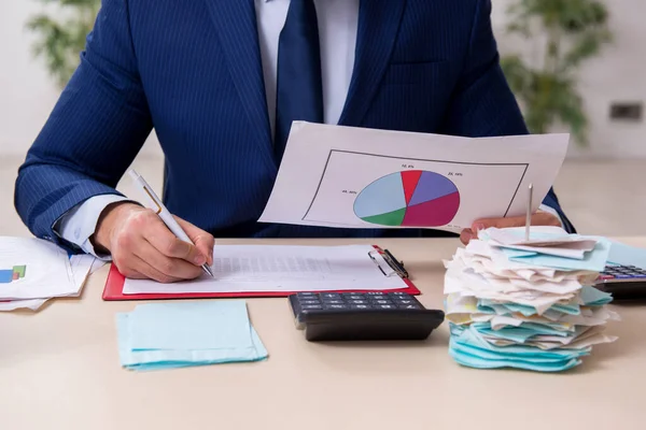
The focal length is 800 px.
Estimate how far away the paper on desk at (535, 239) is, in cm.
78.1
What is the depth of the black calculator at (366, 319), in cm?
84.6
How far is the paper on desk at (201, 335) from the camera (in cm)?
84.3
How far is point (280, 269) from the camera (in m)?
0.999
